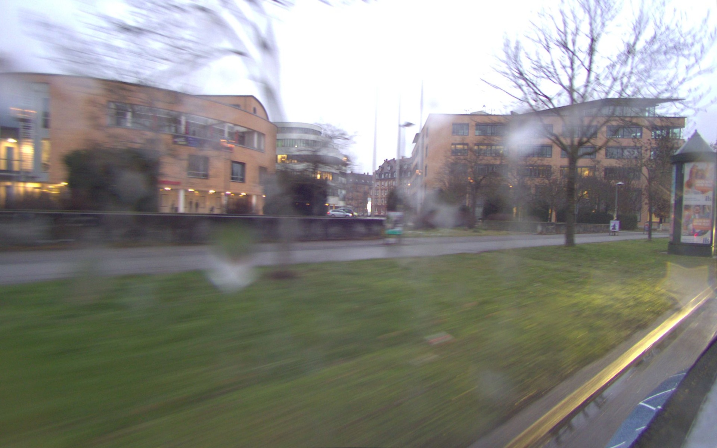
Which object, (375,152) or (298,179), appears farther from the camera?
(375,152)

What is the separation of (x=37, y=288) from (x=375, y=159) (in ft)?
78.8

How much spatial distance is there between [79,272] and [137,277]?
1.61m

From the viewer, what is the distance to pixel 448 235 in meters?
19.9

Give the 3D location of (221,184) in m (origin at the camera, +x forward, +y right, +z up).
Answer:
(42.89, -15.34, 3.96)

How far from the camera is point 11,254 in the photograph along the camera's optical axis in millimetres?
7978

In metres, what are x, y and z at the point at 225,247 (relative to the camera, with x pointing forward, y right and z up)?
(10.83, -3.75, -0.78)

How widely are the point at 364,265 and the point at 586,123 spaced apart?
11075mm

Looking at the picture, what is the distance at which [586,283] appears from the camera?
25.1 ft

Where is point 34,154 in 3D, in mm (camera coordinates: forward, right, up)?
(35086, -30241, 5949)

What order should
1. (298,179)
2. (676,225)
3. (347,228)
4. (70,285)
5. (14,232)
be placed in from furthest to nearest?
(298,179), (676,225), (347,228), (14,232), (70,285)

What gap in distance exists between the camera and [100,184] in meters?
15.6

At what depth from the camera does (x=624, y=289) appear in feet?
23.6

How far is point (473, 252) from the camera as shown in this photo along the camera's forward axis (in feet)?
39.0

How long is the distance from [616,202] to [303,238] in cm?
5022

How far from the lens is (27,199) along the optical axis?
12.6m

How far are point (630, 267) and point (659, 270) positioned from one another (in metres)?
0.74

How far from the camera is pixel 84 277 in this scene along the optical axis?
18.2 ft

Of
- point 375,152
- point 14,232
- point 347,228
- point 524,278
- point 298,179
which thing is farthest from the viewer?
point 375,152

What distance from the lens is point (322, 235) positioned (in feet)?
48.1

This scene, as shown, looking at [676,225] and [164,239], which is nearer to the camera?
[164,239]

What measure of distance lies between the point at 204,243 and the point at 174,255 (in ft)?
9.05

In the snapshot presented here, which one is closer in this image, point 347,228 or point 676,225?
point 347,228
